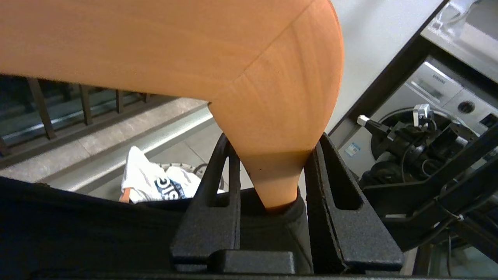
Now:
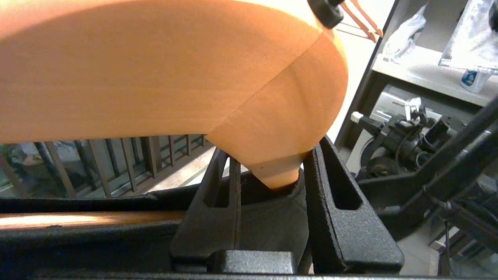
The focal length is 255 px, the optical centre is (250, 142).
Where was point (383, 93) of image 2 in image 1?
[424, 64]
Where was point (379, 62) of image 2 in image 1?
[428, 27]
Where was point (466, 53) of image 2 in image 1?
out of view
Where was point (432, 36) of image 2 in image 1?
[487, 13]
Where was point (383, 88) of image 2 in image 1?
[422, 58]
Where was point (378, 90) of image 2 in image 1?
[416, 60]
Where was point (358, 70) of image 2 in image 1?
[408, 28]
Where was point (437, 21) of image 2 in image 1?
out of view
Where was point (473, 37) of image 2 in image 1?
out of view
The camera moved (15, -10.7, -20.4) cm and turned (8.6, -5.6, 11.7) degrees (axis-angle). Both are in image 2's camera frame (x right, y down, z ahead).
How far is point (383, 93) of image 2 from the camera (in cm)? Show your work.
Same point in image 1: (424, 64)
Lens distortion: small
With the camera's turn undone = (424, 64) rotated by (-8.6, 5.6, -11.7) degrees = (437, 64)
Shift in x = 437 - 383 = 54 px
Pixels from centre = 437 - 250 = 187 px
Depth = (focal length · move right - pixels from centre · move ahead) / shift = (255 · 15 - 187 · (-20.4)) / 54 = (3825 - (-3814.8)) / 54 = 7639.8 / 54 = 141.5 cm
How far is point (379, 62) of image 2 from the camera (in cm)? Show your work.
Same point in image 1: (428, 27)
Lens distortion: small
With the camera's turn undone = (428, 27) rotated by (-8.6, 5.6, -11.7) degrees = (430, 29)
Shift in x = 430 - 379 = 51 px
Pixels from centre = 430 - 250 = 180 px
Depth = (focal length · move right - pixels from centre · move ahead) / shift = (255 · 15 - 180 · (-20.4)) / 51 = (3825 - (-3672)) / 51 = 7497 / 51 = 147.0 cm
